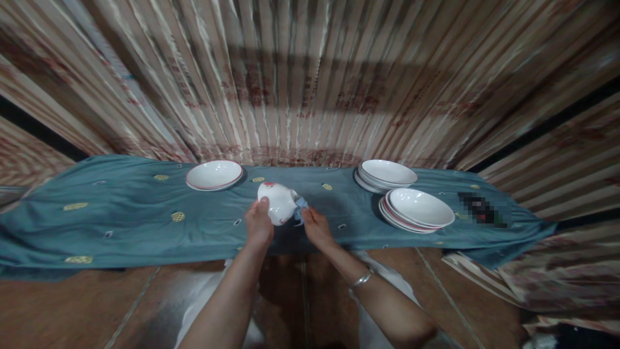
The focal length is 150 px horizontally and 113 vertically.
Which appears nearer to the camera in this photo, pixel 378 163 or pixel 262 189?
pixel 262 189

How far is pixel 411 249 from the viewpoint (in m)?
0.853

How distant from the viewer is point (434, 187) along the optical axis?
2.085 ft

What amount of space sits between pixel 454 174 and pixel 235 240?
3.030ft

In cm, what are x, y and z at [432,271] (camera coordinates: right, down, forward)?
(61.8, 60.0, 75.3)

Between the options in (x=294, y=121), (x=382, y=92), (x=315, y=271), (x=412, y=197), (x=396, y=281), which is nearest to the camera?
(x=396, y=281)

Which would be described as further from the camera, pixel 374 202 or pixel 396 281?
pixel 374 202

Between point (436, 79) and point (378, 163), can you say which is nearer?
point (378, 163)

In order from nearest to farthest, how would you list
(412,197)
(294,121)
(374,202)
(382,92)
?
(412,197) < (374,202) < (382,92) < (294,121)

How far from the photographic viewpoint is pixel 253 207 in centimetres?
31.6

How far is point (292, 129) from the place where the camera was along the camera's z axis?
3.223ft

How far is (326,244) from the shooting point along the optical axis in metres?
0.301

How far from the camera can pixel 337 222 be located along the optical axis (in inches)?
17.19

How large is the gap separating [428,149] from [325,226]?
1179mm

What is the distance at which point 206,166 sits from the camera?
470 millimetres

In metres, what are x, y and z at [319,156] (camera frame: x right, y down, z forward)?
(0.110, -0.217, 1.134)

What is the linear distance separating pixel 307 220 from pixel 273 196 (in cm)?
10.0

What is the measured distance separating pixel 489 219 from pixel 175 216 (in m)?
1.006

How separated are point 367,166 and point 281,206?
34.8cm

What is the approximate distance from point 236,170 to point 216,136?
0.682 m

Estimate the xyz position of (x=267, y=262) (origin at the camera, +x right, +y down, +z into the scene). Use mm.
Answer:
(-168, 495, 686)

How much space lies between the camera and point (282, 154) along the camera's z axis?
1.140 m

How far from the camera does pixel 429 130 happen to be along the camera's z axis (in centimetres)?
98.9
